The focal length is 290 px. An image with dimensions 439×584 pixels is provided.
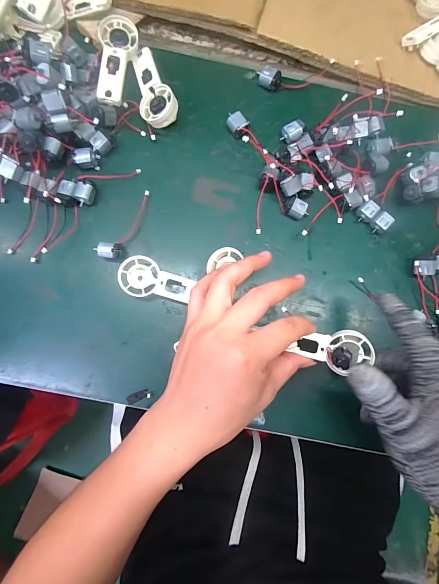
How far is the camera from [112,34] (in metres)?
0.312

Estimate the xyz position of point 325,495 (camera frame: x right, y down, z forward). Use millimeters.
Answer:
(144, 276, 398)

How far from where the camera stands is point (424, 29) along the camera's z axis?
0.319m

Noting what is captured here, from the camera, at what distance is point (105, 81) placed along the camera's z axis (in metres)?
0.303

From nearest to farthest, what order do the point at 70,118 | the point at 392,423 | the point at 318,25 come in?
the point at 392,423 → the point at 70,118 → the point at 318,25

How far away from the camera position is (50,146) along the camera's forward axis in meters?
0.301

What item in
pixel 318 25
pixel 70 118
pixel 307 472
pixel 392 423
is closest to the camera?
pixel 392 423

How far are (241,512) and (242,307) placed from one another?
0.289 meters

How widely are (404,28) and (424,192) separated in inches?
7.96

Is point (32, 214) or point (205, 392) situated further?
point (32, 214)

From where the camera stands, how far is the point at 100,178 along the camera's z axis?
1.048 feet

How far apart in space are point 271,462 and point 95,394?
262 millimetres

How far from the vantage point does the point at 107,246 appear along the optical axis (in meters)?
0.301

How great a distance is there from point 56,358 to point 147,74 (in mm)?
320

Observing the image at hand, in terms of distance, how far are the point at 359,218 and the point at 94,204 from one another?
0.294 m

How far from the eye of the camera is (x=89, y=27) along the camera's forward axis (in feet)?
1.061

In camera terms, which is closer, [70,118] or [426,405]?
[426,405]

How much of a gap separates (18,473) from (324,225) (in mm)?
1012

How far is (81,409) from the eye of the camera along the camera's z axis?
0.948 m

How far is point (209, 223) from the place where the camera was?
1.074 ft

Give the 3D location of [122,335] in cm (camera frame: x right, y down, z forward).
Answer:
(-10.3, 4.6, 31.1)

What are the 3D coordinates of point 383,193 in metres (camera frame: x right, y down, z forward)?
(0.183, -0.110, 0.328)

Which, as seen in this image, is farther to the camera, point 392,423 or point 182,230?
point 182,230
